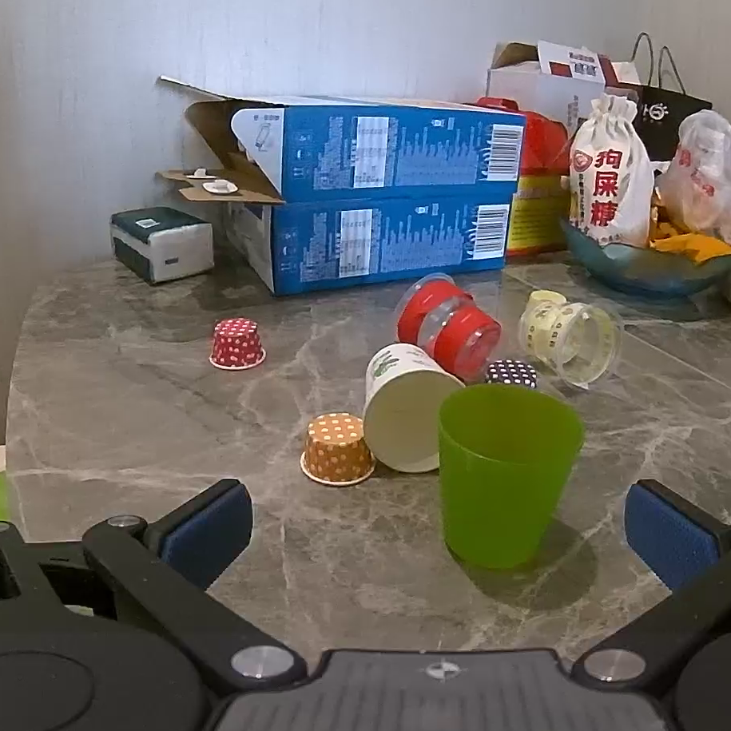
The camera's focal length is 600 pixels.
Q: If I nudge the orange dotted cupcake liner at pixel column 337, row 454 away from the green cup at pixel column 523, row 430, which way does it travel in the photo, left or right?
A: left
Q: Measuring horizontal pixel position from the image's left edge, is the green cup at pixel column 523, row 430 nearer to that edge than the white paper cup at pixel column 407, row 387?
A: no
